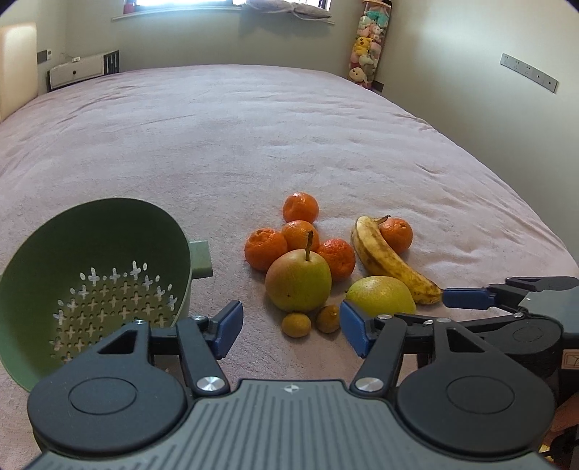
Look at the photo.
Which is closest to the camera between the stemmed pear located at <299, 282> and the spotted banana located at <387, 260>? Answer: When the stemmed pear located at <299, 282> and the spotted banana located at <387, 260> are compared by distance to the camera, the closer is the stemmed pear.
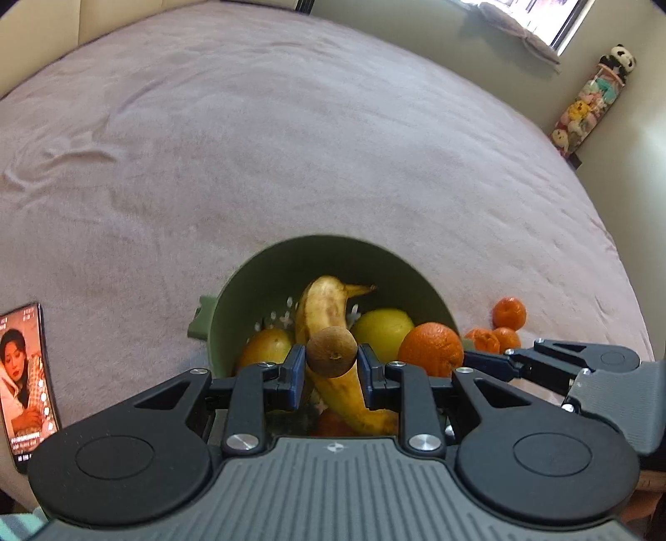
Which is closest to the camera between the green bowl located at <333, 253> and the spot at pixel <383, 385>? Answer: When the green bowl located at <333, 253> and the spot at pixel <383, 385> are compared by distance to the camera, the closer is the spot at pixel <383, 385>.
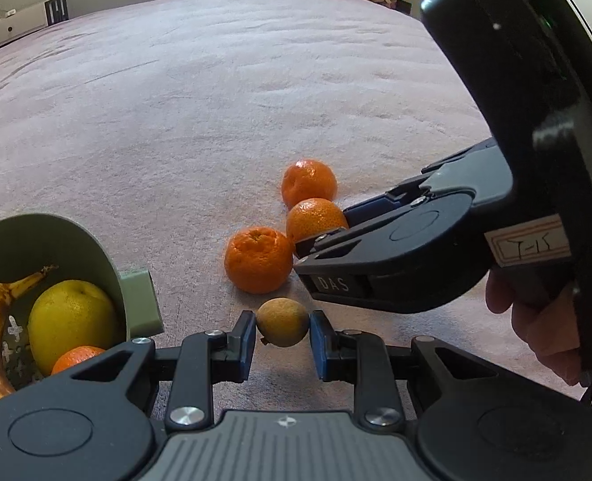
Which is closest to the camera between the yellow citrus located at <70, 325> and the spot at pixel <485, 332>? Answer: When the yellow citrus located at <70, 325> and the spot at pixel <485, 332> are compared by distance to the camera, the closer is the yellow citrus located at <70, 325>.
